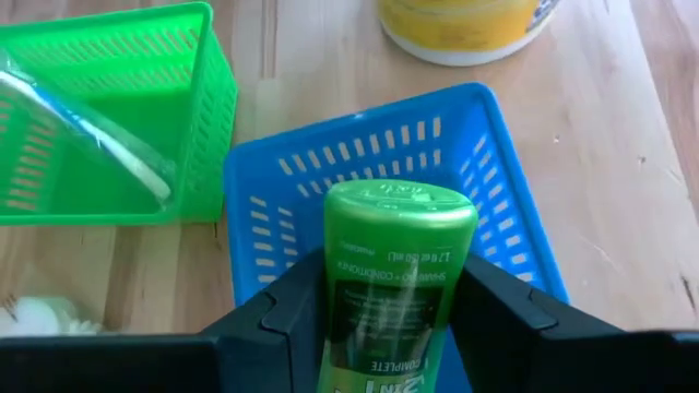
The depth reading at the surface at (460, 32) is 17.9cm.
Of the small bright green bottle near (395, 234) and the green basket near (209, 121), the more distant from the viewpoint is the green basket.
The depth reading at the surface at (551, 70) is 19.9cm.
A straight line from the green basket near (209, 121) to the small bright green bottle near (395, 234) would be 14.7cm long.
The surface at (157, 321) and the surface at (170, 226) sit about 5.4cm from each other.
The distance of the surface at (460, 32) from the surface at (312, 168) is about 10.2cm.
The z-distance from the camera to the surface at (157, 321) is 19.5cm.
